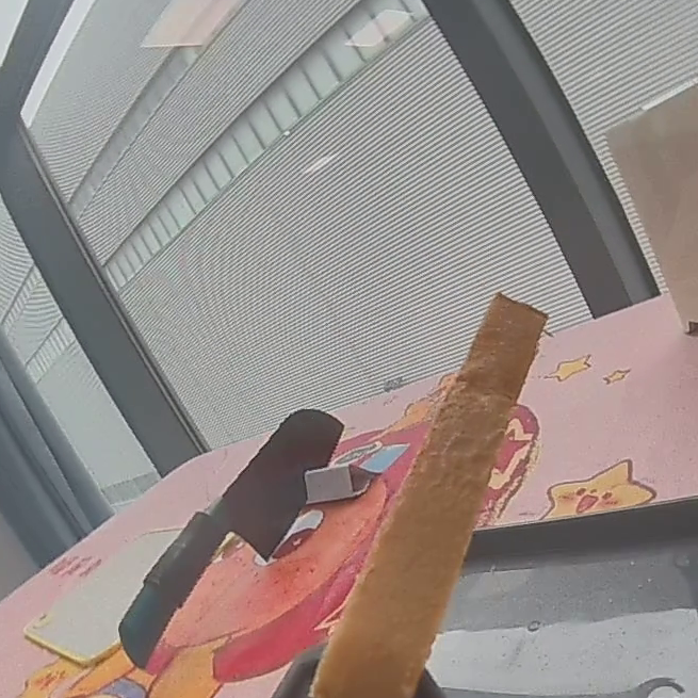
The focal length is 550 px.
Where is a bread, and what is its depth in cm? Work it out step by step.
Pixel: (429, 523)
Opposite edges: (397, 500), (472, 534)
Size in pixels = √((472 - 397)² + (534 - 500)²) = 82 px
True size ≈ 1.1 cm
Distance from the camera = focal length × true size / size in pixels = 550 × 1.1 / 82 = 7.4 cm
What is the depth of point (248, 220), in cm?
123.4
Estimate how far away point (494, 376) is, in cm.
9.2
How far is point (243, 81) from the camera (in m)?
1.068
